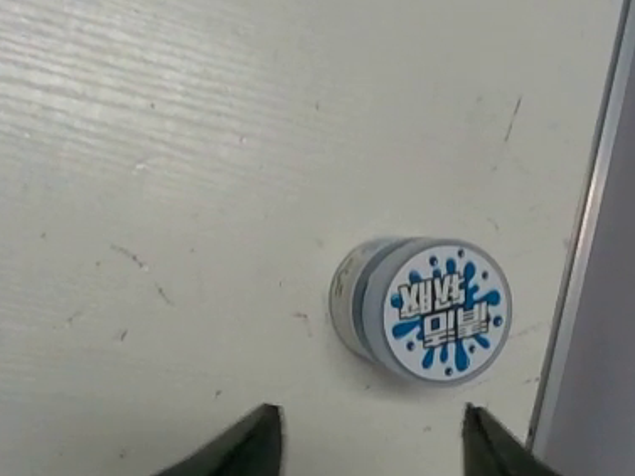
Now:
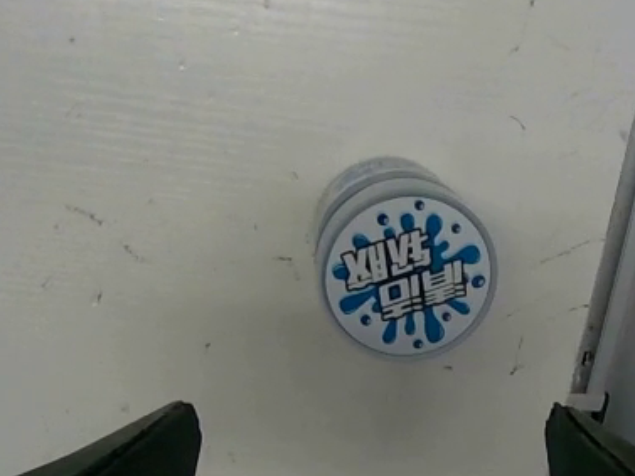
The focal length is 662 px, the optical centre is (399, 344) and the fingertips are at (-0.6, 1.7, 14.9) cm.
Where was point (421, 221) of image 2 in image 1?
[461, 266]
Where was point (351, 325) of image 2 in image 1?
[399, 350]
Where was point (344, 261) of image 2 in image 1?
[400, 292]
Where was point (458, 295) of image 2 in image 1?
[482, 331]
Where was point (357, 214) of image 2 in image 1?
[414, 255]
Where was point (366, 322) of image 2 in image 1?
[411, 348]
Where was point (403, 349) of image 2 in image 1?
[437, 375]
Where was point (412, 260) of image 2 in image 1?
[451, 298]
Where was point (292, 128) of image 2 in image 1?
[323, 203]
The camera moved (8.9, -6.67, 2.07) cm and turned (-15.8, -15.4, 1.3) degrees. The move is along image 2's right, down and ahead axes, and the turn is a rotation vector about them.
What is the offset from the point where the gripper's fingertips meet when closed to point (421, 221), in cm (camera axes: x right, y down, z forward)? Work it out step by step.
Same point in image 1: (461, 266)
Lens distortion: small
With the camera's turn undone = (461, 266) rotated by (15.8, 15.4, -1.3) degrees = (659, 52)
Shift in x = 659 - 421 = 238 px
Pixels from centre = 659 - 399 = 260 px
Depth = (focal length * move right - pixels from centre * move ahead) / shift = (662 * 8.9 - 260 * 2.07) / 238 = (5891.8 - 538.2) / 238 = 5353.6 / 238 = 22.5 cm
Right of the camera = (x - centre x) * depth / focal length = (421 - 399) * 22.5 / 662 = 0.7 cm
Down from the camera = (y - centre y) * depth / focal length = (221 - 344) * 22.5 / 662 = -4.2 cm
From the fingertips = (right, down, depth) - fingertips = (0.7, -4.2, 22.5) - (-0.6, 1.7, 14.9) = (1.3, -5.9, 7.6) cm
Would closing now pinch that exact spot? no
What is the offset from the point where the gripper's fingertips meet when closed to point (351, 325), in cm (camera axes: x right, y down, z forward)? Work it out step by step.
Same point in image 1: (399, 350)
Lens distortion: small
With the camera's turn undone = (399, 350) rotated by (15.8, 15.4, -1.3) degrees = (584, 156)
Shift in x = 584 - 351 = 233 px
Pixels from centre = 584 - 399 = 185 px
Depth = (focal length * move right - pixels from centre * move ahead) / shift = (662 * 8.9 - 185 * 2.07) / 233 = (5891.8 - 382.95) / 233 = 5508.85 / 233 = 23.6 cm
Right of the camera = (x - centre x) * depth / focal length = (351 - 399) * 23.6 / 662 = -1.7 cm
Down from the camera = (y - centre y) * depth / focal length = (325 - 344) * 23.6 / 662 = -0.7 cm
From the fingertips = (right, down, depth) - fingertips = (-1.7, -0.7, 23.6) - (-0.6, 1.7, 14.9) = (-1.1, -2.4, 8.7) cm
Would closing now pinch that exact spot? no
